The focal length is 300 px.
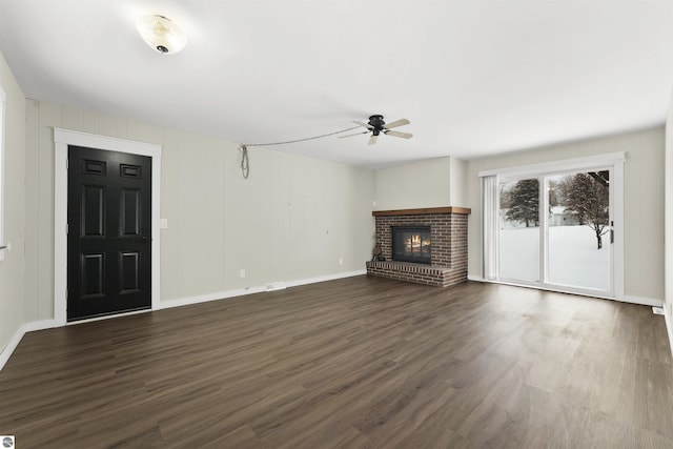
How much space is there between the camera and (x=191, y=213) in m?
4.28

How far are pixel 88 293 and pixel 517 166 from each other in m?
6.60

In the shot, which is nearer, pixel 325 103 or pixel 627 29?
pixel 627 29

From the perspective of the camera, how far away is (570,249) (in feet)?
16.1

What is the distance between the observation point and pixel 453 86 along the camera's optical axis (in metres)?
2.85

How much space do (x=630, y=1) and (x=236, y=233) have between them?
185 inches

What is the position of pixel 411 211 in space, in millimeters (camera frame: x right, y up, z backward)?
(1541, 259, -6137)

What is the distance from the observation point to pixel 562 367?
2.32 meters

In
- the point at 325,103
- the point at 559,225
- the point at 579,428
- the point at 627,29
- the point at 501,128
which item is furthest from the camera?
the point at 559,225

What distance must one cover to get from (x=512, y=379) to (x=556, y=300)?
116 inches

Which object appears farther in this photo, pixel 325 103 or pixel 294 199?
pixel 294 199

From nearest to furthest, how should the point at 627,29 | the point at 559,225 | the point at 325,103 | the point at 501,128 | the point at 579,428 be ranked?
the point at 579,428
the point at 627,29
the point at 325,103
the point at 501,128
the point at 559,225

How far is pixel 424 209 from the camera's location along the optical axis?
5898 mm

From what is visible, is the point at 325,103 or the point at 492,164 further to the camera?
the point at 492,164

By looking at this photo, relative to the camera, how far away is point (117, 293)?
12.0 feet

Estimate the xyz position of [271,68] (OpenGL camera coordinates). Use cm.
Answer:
(-55, 132, -254)

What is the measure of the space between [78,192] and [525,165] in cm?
652

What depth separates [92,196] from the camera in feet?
11.5

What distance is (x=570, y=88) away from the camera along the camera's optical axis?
286 centimetres

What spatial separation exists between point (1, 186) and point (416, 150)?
5049mm

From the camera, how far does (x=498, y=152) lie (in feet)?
17.4

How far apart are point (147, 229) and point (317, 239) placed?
2.89 meters

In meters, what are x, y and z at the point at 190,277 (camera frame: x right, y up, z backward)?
(-2.07, -0.75, -4.25)
